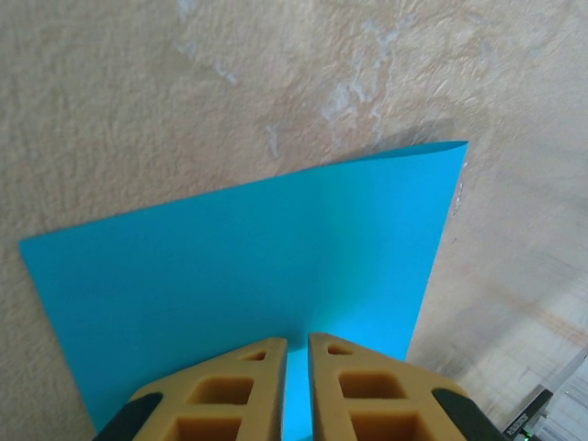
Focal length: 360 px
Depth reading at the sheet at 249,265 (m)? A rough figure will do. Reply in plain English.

Close to 0.07 m.

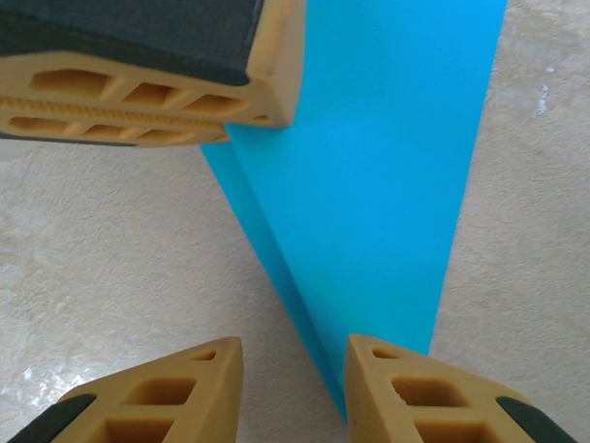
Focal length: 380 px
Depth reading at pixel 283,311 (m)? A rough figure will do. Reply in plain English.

Close to 0.12 m.

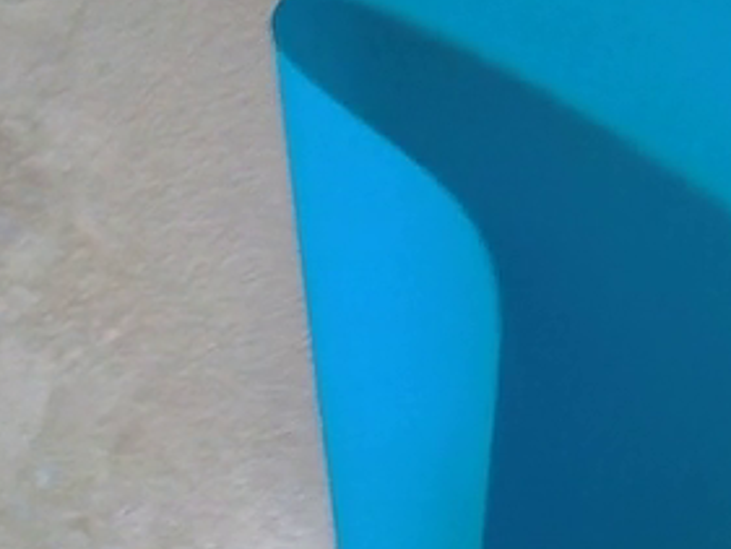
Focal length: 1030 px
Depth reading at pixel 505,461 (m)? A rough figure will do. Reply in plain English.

Close to 0.09 m.

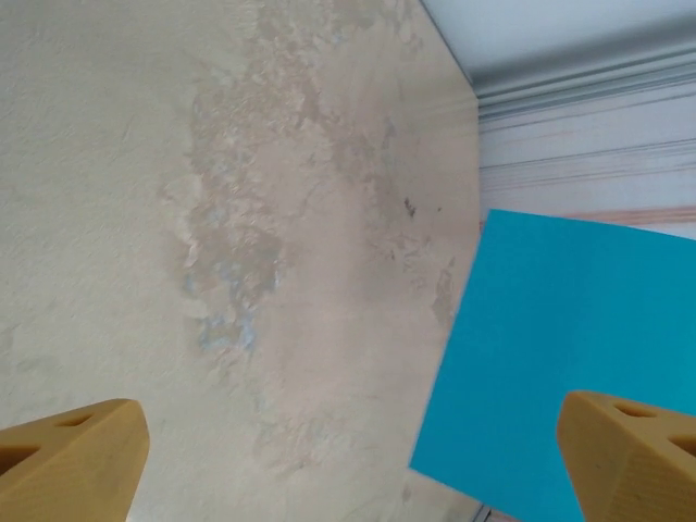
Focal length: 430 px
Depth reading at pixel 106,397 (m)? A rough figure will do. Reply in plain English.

Close to 0.18 m.

